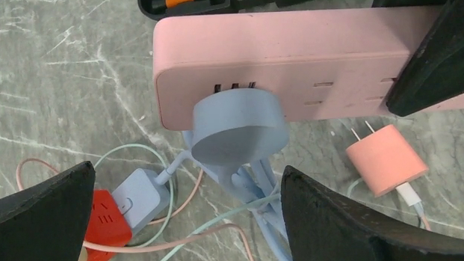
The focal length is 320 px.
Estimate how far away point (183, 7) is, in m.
0.339
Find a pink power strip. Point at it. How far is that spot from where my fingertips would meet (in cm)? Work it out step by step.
Where the fingertips would meet: at (187, 170), depth ≈ 14.9 cm
Pink power strip: at (326, 57), depth ≈ 11.2 cm
Forward = object depth - fingertip depth = 11.2 - 14.9 = -3.7 cm
Right of the fingertips ≈ 5.0 cm
Down from the fingertips ≈ -4.4 cm
Total distance = √(forward² + right² + down²) = √((-3.7)² + 5.0² + (-4.4)²) = 7.6 cm
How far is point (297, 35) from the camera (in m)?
0.116
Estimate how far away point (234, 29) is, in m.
0.117
